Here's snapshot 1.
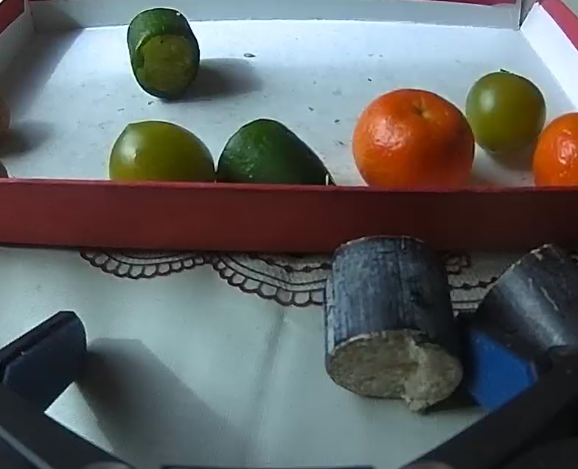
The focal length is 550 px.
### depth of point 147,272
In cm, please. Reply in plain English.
17.4 centimeters.

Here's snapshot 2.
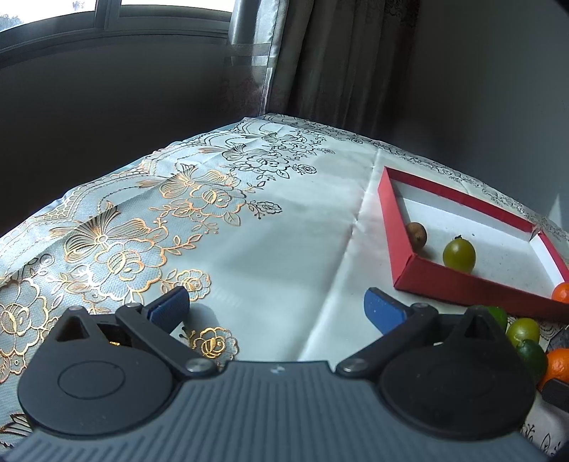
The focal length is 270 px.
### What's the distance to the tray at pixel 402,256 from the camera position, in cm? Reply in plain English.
Maybe 18.5 centimeters.

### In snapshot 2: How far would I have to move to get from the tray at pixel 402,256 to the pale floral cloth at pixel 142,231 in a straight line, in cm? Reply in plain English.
They're about 20.6 centimeters apart.

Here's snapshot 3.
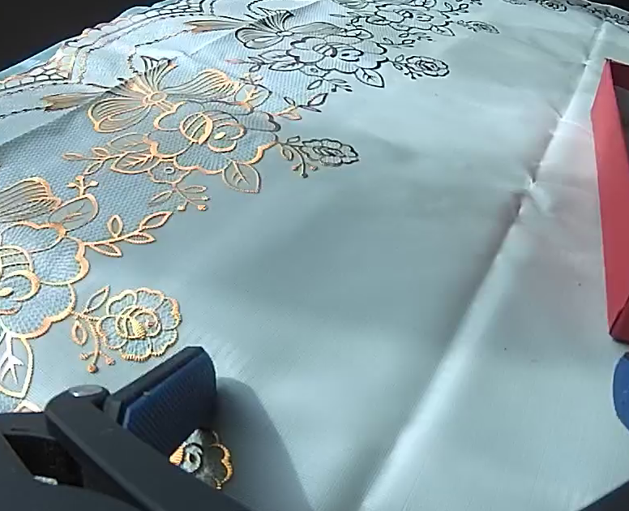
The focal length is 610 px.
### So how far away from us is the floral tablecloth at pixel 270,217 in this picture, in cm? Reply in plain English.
21.9 centimeters.

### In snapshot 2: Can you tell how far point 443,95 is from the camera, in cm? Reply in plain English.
Approximately 95.6 centimeters.

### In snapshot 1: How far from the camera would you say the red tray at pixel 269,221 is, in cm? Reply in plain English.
16.3 centimeters from the camera.

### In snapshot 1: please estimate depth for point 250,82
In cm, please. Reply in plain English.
25.3 centimeters.

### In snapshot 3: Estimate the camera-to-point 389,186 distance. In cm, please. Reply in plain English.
About 23.9 centimeters.

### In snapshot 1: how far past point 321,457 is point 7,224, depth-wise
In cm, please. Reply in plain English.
My estimate is 3.5 centimeters.

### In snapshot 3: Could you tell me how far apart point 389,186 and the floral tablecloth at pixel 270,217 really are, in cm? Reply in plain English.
Around 5.2 centimeters.

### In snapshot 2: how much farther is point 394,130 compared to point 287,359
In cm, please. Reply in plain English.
About 106.2 centimeters further away.

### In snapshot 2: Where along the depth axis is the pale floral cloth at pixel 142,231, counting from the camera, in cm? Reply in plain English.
It's roughly 19.8 centimeters from the lens.

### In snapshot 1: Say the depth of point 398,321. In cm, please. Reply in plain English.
12.5 centimeters, roughly.

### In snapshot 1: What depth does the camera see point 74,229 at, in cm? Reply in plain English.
The depth is 16.7 centimeters.

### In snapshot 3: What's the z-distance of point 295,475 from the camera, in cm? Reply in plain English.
14.0 centimeters or so.

